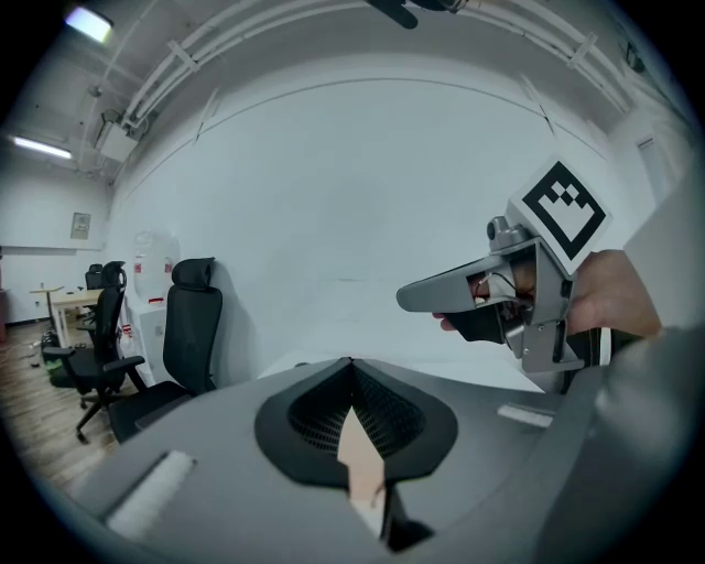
[request] what is distance of point [291, 255] to the camera
Use metres. Round it.
[reply] The estimated depth of point [291, 255] from the camera is 0.69m.
[request] camera to point [366, 228] distance pls
Use metres. Round it.
[reply] From the lens, point [366, 228] is about 0.63m away.
[request] How far away does point [412, 324] sit from the point where this was shot? Use metres. Round it.
[reply] From the look of it, point [412, 324] is 0.61m from the camera.
[request] Please give distance of point [291, 255] from point [412, 324]. Use metres. Round it.
[reply] The real-world distance between point [291, 255] and point [412, 324] is approximately 0.57m.
[request] What distance is point [292, 190] from the camera at? Use metres. Round it.
[reply] Seen from the camera, point [292, 190] lies at a depth of 0.68m.
